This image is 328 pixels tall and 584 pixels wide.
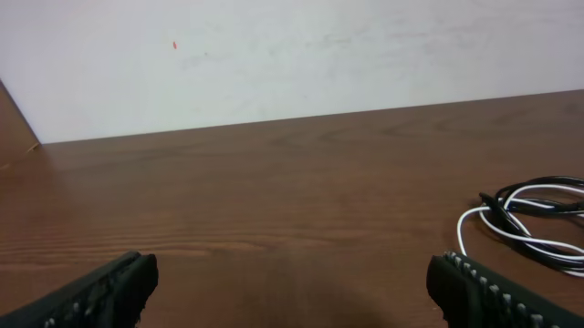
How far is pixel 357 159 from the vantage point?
0.451 meters

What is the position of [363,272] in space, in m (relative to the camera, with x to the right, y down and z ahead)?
(0.066, 0.104, 0.282)

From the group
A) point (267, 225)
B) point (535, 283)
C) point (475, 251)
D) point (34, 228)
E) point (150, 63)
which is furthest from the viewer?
point (150, 63)

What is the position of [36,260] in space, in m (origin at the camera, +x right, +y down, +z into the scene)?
(-0.294, 0.109, 0.335)

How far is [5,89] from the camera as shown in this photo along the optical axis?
1.765 ft

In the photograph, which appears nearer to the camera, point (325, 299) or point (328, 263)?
point (325, 299)

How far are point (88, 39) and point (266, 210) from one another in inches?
16.99

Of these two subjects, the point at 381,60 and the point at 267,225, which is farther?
the point at 381,60

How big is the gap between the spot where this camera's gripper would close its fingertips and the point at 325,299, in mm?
189

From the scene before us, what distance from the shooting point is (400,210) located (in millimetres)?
347

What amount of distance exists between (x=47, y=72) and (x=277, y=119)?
41.9 cm

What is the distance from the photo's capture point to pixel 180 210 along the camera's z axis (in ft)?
1.270

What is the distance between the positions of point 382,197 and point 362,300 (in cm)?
14.7

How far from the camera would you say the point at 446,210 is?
1.122ft

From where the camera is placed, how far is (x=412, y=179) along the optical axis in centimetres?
39.9

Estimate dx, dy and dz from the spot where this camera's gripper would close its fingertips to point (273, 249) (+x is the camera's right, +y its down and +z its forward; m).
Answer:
(-0.021, 0.057, 0.221)

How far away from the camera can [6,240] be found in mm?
368

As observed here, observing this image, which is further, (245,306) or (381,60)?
(381,60)

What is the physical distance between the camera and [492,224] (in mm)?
306

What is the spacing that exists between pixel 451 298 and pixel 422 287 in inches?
8.01

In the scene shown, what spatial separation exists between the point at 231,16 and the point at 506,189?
465mm

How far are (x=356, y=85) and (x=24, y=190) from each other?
585 mm

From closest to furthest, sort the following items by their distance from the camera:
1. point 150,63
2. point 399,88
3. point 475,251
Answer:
point 475,251 < point 150,63 < point 399,88

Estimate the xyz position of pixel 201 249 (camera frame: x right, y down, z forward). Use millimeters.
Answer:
(-102, 94, 326)

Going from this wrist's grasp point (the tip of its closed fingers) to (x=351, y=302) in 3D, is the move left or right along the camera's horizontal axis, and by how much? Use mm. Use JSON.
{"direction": "right", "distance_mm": 51}

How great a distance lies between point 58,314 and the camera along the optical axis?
57mm

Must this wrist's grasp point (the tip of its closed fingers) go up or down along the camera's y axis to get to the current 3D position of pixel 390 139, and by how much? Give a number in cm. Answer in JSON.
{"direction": "up", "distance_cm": 7.5}
